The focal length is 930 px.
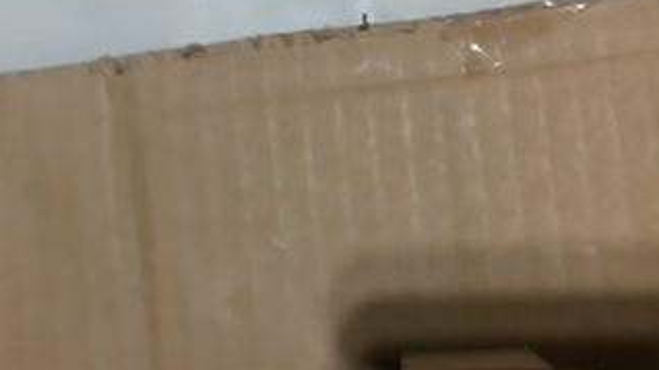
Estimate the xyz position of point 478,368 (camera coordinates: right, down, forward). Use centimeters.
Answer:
(2.6, 3.2, 16.6)

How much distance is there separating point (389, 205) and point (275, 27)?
51 millimetres

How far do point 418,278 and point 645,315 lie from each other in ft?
0.172

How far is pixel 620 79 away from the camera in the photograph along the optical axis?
0.720 feet

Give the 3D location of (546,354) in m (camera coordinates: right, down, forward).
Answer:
(0.050, 0.039, 0.218)

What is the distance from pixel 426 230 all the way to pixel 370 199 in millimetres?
15

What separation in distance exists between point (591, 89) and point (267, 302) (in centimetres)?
9.1

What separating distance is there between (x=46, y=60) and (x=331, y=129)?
7.2 cm

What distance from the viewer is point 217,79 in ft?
0.731

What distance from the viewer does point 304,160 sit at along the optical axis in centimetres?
22.1

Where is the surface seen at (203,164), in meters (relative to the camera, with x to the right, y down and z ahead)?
(-0.030, -0.005, 0.222)

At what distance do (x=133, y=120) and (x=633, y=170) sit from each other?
0.387 feet

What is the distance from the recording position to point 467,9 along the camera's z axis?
225mm

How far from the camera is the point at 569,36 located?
0.724 ft

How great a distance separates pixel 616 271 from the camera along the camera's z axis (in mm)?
218

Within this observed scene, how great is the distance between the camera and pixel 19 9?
0.228 meters

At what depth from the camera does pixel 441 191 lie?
0.722ft

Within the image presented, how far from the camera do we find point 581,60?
0.220 meters
